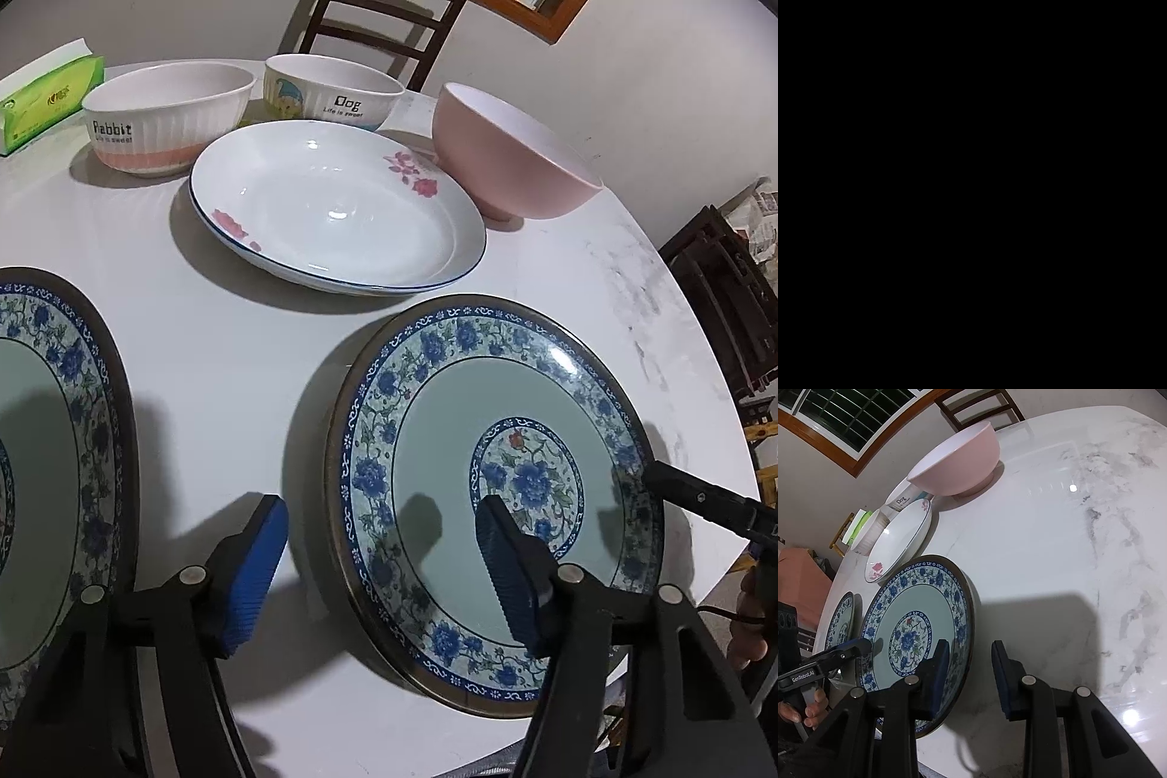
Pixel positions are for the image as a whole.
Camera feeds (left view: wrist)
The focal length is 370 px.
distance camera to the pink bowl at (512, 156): 19.6 centimetres
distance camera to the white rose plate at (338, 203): 21.2 centimetres
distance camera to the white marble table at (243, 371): 14.1 centimetres
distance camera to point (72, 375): 10.0 centimetres
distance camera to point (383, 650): 9.1 centimetres
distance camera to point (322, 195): 21.0 centimetres
